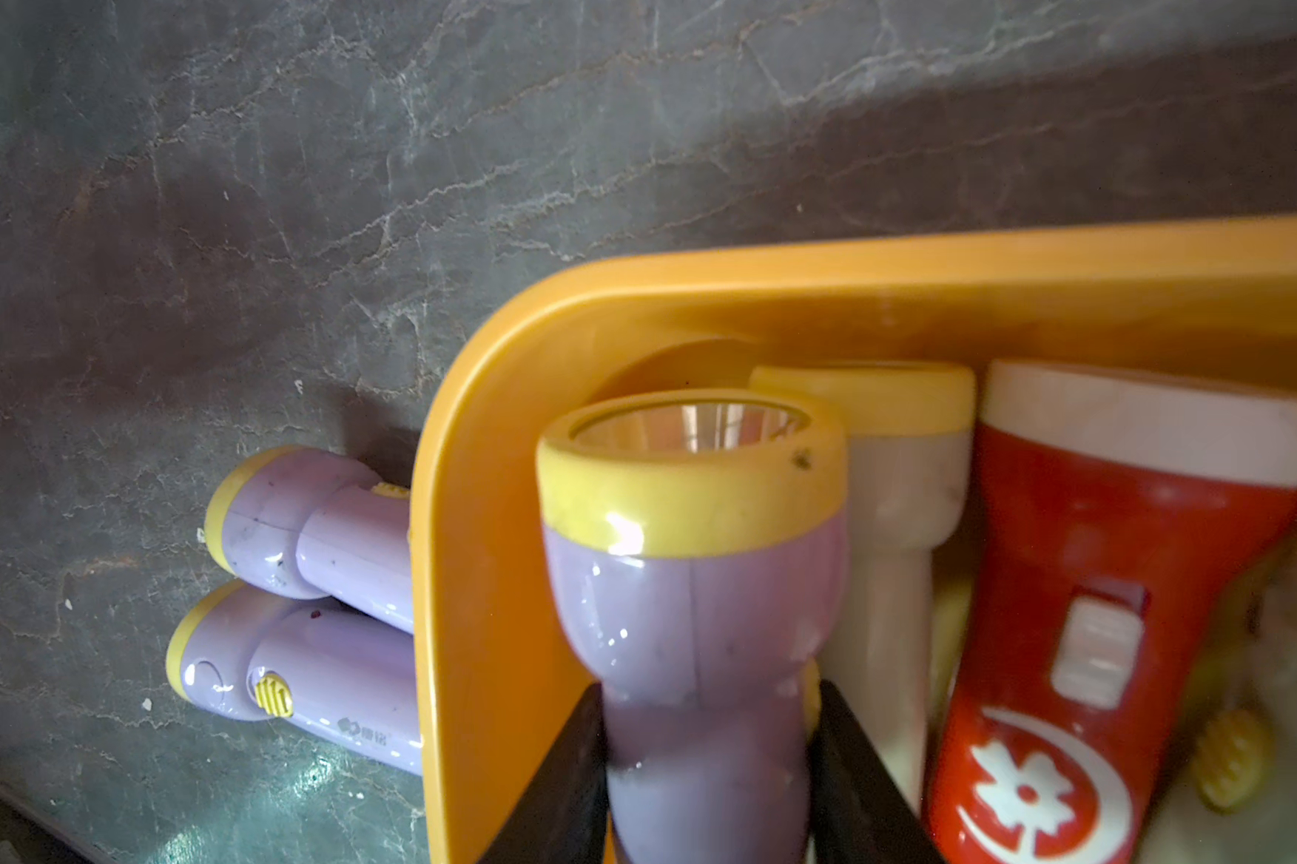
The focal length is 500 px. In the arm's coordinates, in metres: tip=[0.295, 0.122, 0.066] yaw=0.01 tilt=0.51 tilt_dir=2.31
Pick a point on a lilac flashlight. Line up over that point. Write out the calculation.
Lilac flashlight: pixel (692, 585)
Going straight down, the gripper lands at: (705, 719)
Error right in the picture ≈ 0.008 m, after correcting for the viewing angle (in raw pixels, the point is left of the landing spot)
Error up in the picture ≈ 0.035 m
Picture right, in the arm's axes = (cos(yaw), sin(yaw)) = (cos(0.01), sin(0.01)) = (1.000, 0.010)
Picture up, in the arm's axes = (-sin(yaw), cos(yaw)) = (-0.010, 1.000)
Move = error right × picture right + error up × picture up = 0.008 × (1.000, 0.010) + 0.035 × (-0.010, 1.000) = (0.008, 0.035) m
Target = tip + move = (0.295, 0.122) + (0.008, 0.035) = (0.303, 0.157) m
Length of the move = √(0.008² + 0.035²) = 0.036 m
Lined up before moving (within 0.02 m)? 0.036 ≥ 0.02, so no
